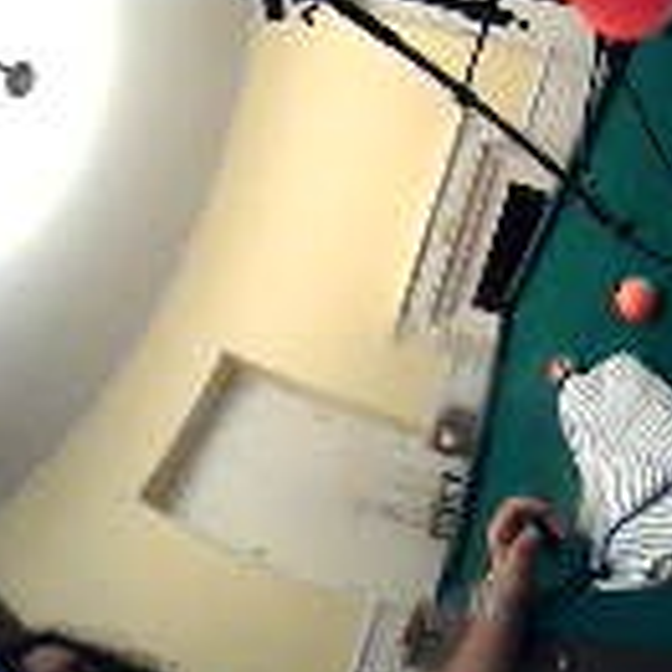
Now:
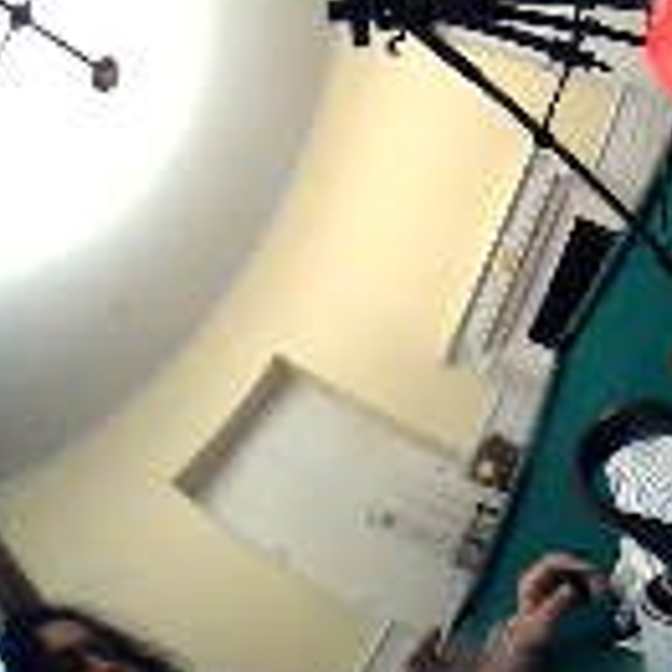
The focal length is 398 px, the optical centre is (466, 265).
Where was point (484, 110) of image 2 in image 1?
[403, 74]
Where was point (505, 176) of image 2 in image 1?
[435, 147]
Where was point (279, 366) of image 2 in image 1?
[227, 363]
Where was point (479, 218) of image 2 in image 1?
[413, 190]
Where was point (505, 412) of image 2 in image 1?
[458, 380]
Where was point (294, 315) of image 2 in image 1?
[236, 310]
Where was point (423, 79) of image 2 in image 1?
[341, 51]
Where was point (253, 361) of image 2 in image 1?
[201, 362]
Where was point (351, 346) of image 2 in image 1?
[297, 333]
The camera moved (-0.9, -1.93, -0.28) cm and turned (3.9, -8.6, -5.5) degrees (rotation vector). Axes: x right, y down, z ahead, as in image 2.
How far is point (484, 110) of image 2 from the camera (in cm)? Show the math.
Same point in image 1: (403, 74)
Lens distortion: too large to triangulate
Depth ≈ 312.5 cm
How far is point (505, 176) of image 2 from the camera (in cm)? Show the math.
Same point in image 1: (435, 147)
Lens distortion: small
Corrected for the turn = (435, 147) rotated by (-3.9, 8.6, 5.5) degrees = (505, 176)
Shift in x = 505 − 505 = 0 px, too small to triangulate
Depth ≈ 304.2 cm
